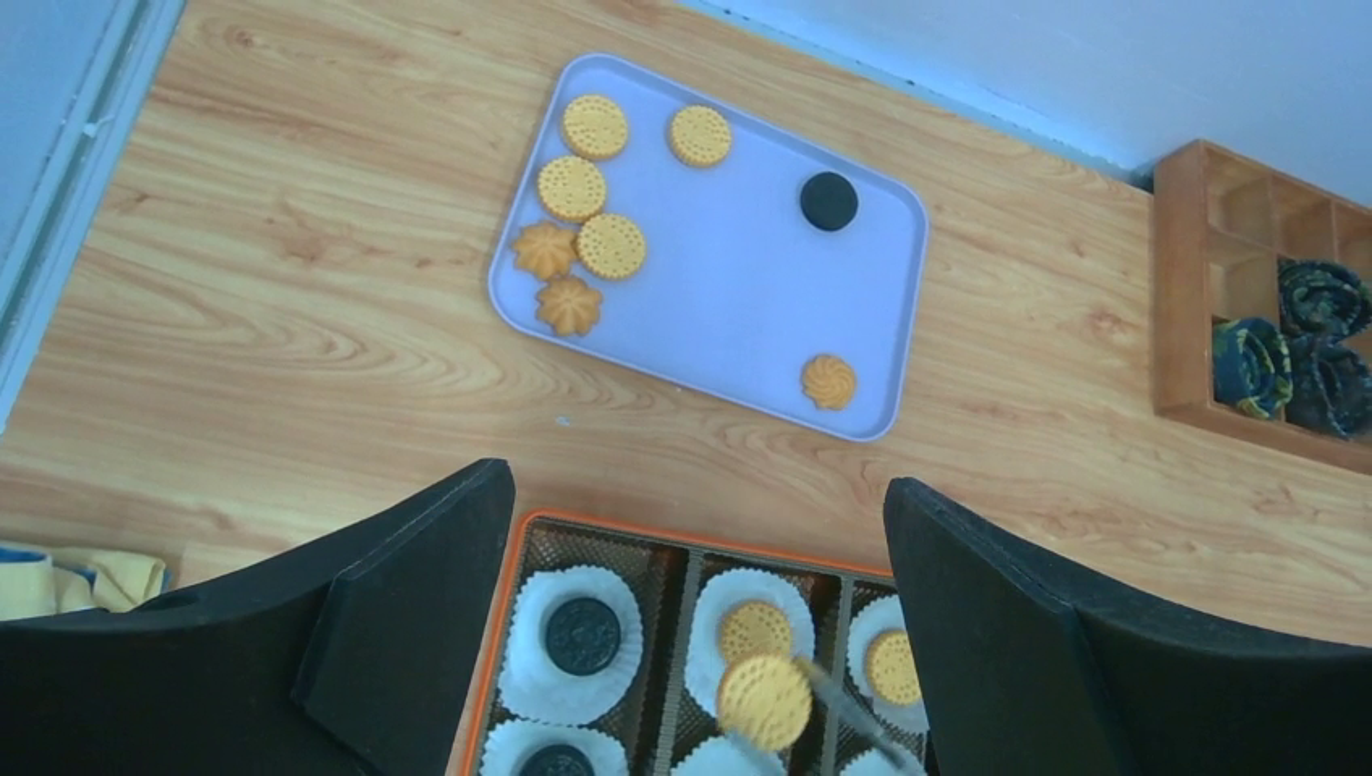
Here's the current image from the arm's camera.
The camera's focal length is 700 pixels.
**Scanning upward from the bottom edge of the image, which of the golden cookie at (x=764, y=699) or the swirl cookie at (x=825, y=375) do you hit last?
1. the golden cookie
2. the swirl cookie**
2

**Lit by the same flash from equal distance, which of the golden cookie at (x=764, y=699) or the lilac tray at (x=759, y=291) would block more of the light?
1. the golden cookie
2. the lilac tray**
2

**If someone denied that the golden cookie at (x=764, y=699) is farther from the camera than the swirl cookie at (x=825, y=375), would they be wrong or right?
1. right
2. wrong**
1

